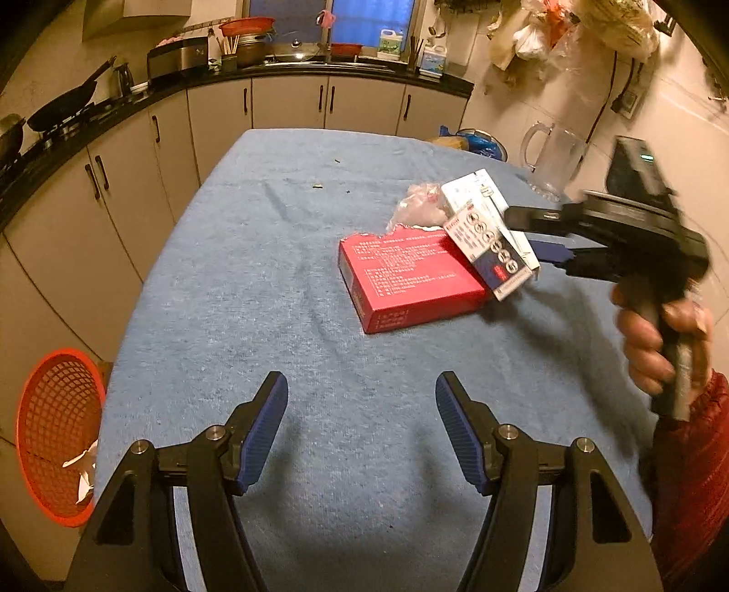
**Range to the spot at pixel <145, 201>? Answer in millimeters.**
820mm

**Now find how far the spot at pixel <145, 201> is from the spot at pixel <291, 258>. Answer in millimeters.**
1076mm

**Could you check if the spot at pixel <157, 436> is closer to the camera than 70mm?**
No

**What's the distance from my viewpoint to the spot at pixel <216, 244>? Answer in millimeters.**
222mm

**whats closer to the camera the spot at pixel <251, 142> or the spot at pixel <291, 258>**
The spot at pixel <291, 258>

